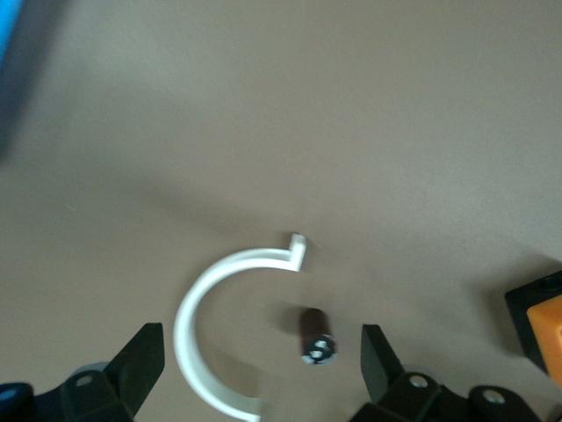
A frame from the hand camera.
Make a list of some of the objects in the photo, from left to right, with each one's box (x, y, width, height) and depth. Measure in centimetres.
- white curved plastic part: [174, 234, 132, 188], 30.8 cm
- dark brown cylinder: [299, 309, 37, 56], 27.0 cm
- orange and black box: [505, 272, 57, 114], 27.6 cm

